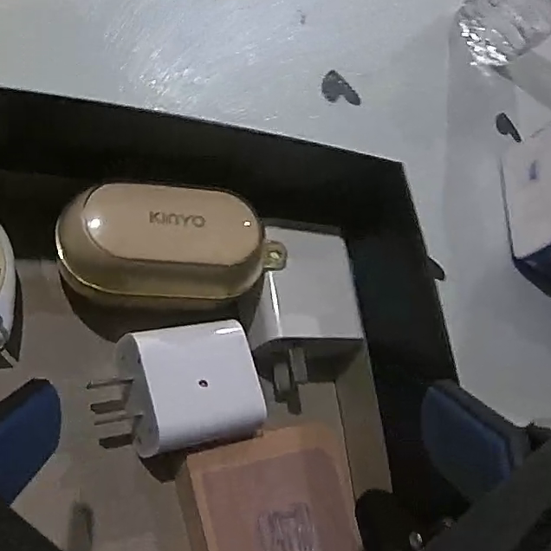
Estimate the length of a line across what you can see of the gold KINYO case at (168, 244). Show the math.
Physical size ~ 4.4 cm
Opposite edges: (162, 313), (174, 186)
Size in pixels = sqrt((174 - 162)**2 + (313 - 186)**2) = 128 px
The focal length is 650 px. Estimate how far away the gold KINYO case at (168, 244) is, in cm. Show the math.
Distance = focal length * physical size / size in pixels = 650 * 4.4 / 128 = 22.3 cm
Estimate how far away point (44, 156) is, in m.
0.210
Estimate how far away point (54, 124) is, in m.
0.196
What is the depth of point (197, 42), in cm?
32.3
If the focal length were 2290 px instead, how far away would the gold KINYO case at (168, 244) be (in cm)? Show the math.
Distance = focal length * physical size / size in pixels = 2290 * 4.4 / 128 = 78.7 cm
